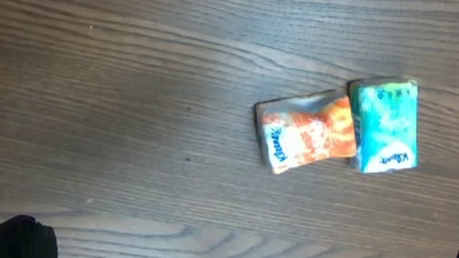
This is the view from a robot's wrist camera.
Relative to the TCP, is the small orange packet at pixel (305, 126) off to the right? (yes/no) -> Yes
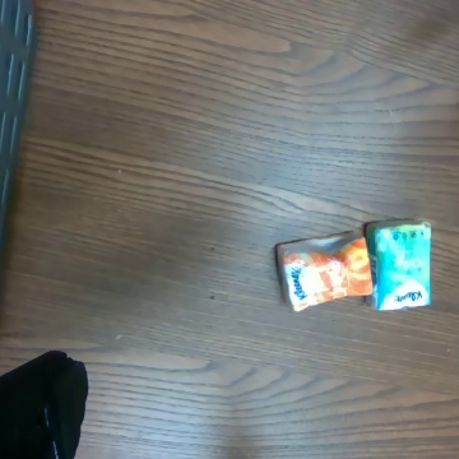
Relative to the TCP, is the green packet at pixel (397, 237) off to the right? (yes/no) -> Yes
